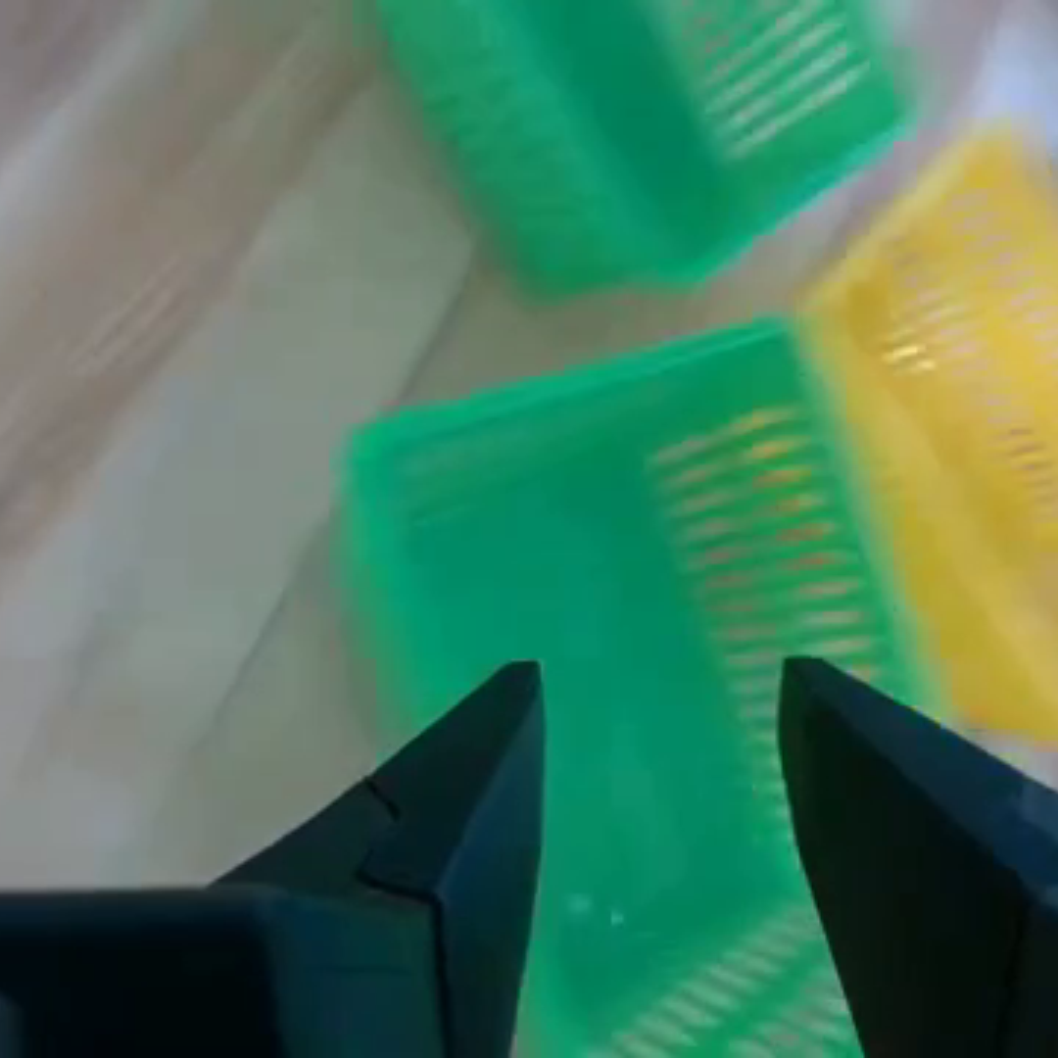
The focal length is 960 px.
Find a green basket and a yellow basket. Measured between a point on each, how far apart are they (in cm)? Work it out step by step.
Green basket: pixel (645, 121), depth: about 26.5 cm
Yellow basket: pixel (1038, 498), depth: about 32.5 cm
Gap in the image plane: about 17.3 cm
Depth gap = 32.5 - 26.5 = 6.0 cm
Straight-line distance = sqrt(gap in the image plane^2 + depth gap^2) = sqrt(17.3^2 + 6.0^2) = 18.3 cm
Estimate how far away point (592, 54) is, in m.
0.262
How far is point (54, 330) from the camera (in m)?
0.183
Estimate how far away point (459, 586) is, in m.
0.217
